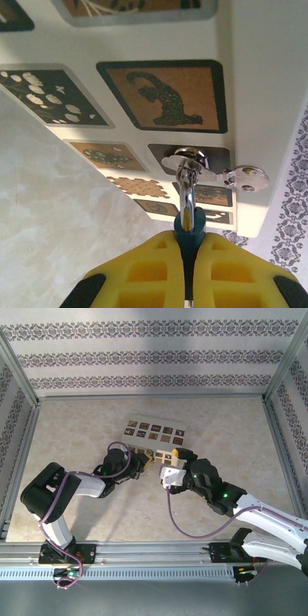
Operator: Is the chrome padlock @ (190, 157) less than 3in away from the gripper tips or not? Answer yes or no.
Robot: Yes
